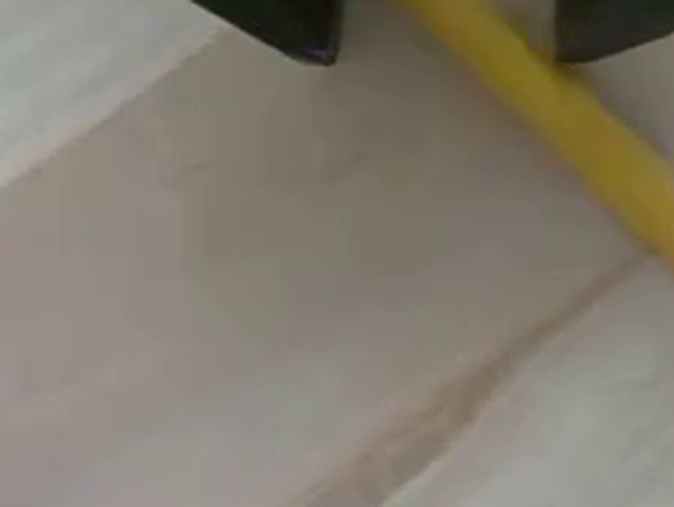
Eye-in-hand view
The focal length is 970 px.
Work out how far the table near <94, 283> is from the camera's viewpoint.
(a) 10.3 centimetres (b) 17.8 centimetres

a

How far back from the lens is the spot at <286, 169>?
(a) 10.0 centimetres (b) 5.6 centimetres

a

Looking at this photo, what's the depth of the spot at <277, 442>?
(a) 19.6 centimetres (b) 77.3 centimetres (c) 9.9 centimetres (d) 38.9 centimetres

c

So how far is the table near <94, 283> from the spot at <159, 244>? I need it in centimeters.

0.7 centimetres

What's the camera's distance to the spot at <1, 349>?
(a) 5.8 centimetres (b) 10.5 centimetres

b

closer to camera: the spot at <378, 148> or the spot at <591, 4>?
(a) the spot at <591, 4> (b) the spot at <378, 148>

a

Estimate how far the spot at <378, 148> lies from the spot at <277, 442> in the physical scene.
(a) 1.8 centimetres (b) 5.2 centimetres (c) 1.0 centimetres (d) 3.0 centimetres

d

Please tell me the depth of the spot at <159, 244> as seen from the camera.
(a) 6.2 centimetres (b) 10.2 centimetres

b

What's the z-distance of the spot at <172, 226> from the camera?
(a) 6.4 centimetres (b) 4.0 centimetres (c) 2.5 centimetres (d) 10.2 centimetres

d

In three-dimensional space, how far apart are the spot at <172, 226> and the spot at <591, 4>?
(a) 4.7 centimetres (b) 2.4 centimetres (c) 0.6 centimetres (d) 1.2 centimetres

a

